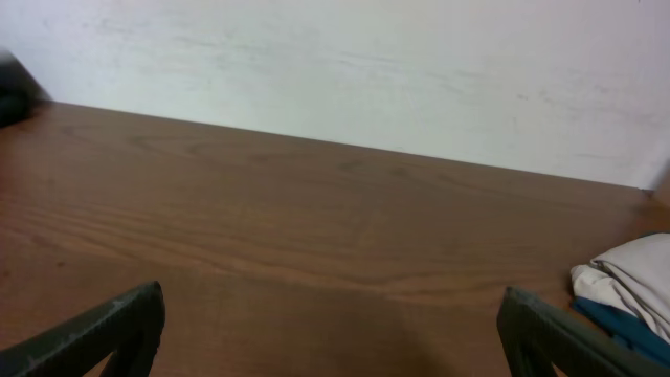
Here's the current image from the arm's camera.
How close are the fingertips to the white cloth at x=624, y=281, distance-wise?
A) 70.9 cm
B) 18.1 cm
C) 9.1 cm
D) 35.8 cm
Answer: D)
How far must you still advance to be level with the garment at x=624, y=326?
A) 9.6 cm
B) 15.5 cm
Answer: B)
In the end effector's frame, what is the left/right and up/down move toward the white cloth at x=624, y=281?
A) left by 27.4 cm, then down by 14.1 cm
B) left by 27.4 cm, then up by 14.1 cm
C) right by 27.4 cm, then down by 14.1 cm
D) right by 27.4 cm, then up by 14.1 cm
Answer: C)
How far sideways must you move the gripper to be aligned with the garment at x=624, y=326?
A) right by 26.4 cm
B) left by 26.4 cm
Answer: A)
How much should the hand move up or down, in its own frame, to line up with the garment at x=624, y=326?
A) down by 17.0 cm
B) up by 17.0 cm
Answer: A)
